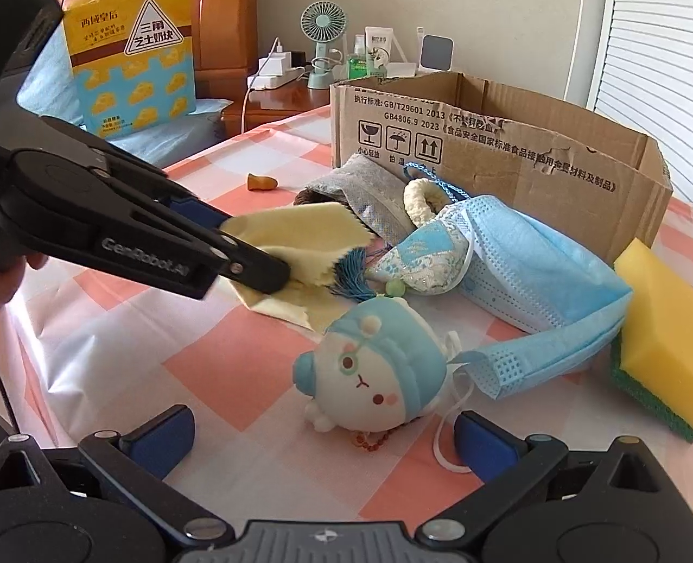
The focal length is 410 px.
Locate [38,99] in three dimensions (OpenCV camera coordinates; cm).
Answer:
(-72.6, -46.4, 69.0)

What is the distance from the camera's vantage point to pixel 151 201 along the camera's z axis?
0.13 meters

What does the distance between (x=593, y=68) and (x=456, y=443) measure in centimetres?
106.7

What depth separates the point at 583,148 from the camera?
196mm

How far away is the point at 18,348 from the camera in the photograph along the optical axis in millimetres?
190

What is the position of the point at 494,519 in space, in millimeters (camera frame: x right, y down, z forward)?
(27, 42, 60)

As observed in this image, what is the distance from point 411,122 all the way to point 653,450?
24.1cm

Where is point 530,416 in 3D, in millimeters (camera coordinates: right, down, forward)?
(78, 55, 151)

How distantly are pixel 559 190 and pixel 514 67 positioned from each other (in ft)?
2.87

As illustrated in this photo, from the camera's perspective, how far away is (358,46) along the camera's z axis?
0.75m

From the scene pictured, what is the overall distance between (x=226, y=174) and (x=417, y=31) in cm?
72.5

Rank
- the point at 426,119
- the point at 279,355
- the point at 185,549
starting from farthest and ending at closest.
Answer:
1. the point at 426,119
2. the point at 279,355
3. the point at 185,549

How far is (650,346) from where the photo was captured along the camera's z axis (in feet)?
0.42

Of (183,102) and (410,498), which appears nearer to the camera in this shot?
(410,498)

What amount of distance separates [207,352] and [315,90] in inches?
30.32

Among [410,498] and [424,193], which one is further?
[424,193]

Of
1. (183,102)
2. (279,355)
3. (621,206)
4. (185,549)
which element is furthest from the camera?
(183,102)

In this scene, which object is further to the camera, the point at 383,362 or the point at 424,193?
the point at 424,193

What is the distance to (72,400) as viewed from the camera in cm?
14.6

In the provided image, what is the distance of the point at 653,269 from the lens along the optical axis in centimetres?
16.4

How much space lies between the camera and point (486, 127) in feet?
0.75

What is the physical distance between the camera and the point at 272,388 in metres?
0.16

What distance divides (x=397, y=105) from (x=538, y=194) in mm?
110
